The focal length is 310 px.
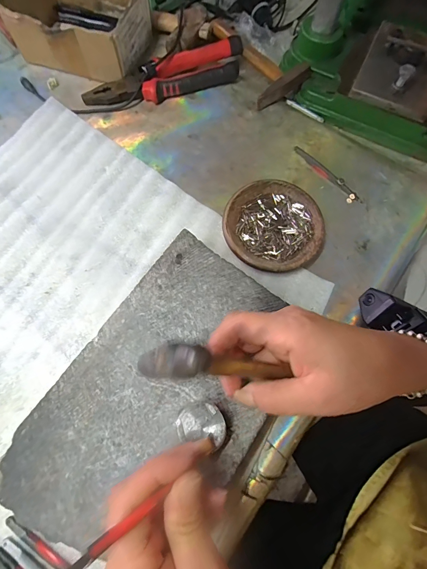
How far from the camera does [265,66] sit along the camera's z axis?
43.8 cm

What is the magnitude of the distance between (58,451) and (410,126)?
517 millimetres

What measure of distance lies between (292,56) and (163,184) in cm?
28.3

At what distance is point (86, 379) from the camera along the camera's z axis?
9.79 inches

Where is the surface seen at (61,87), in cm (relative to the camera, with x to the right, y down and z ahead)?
(-21.0, -27.3, 43.6)

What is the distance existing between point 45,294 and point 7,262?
0.191 ft

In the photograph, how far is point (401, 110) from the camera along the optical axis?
394 millimetres

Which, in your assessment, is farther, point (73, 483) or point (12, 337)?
point (12, 337)

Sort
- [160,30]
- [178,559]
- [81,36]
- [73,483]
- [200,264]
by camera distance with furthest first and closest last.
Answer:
[160,30], [81,36], [200,264], [73,483], [178,559]

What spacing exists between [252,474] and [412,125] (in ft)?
1.464

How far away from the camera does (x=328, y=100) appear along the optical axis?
426 mm

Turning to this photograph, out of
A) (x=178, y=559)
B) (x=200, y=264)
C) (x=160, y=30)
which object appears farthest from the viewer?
(x=160, y=30)

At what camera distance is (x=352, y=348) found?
19.1 centimetres

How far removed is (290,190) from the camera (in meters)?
0.372

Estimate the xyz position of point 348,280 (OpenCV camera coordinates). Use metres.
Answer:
(0.150, -0.004, 0.347)

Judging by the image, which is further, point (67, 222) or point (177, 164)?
point (177, 164)

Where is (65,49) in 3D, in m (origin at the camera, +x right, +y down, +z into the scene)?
(-0.197, -0.313, 0.417)

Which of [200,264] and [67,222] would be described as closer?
[200,264]

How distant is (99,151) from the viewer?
39.7 centimetres

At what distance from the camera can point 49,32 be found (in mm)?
394

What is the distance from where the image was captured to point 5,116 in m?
0.419

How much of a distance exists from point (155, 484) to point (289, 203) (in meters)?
0.310

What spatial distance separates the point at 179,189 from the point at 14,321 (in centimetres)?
23.0
